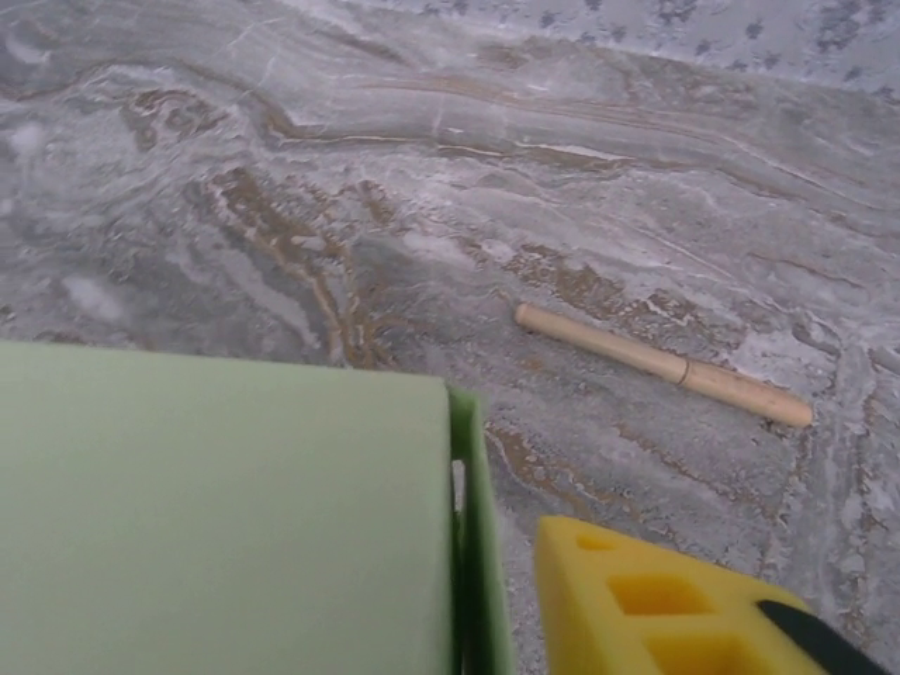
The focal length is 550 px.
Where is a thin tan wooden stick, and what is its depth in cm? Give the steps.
Pixel: (661, 363)
Edge pixels: (515, 313), (811, 416)
Size in pixels = √((811 - 515)² + (416 - 313)²) = 313 px
True size ≈ 13.8 cm
Distance = focal length · true size / size in pixels = 550 · 13.8 / 313 = 24.2 cm
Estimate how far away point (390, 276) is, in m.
0.264
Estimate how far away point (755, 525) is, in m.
0.226
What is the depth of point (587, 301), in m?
0.271
